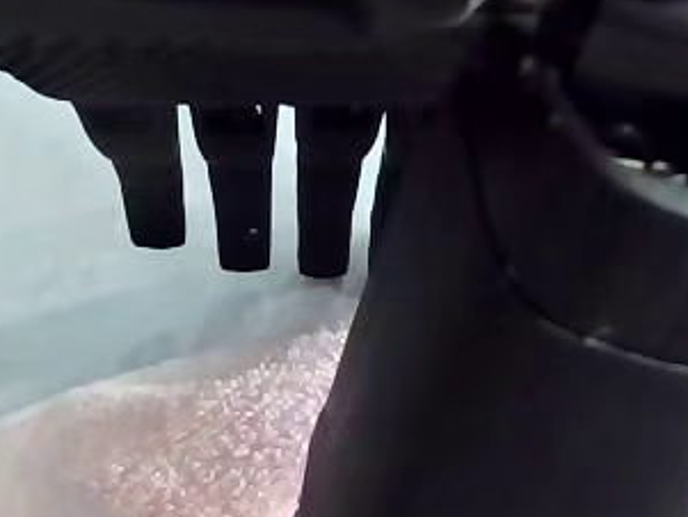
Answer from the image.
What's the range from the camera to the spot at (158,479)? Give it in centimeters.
approx. 14 centimetres
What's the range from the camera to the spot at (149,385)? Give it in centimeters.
approx. 15 centimetres
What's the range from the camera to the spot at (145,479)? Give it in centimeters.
approx. 14 centimetres
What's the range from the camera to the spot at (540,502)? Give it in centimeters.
approx. 6 centimetres
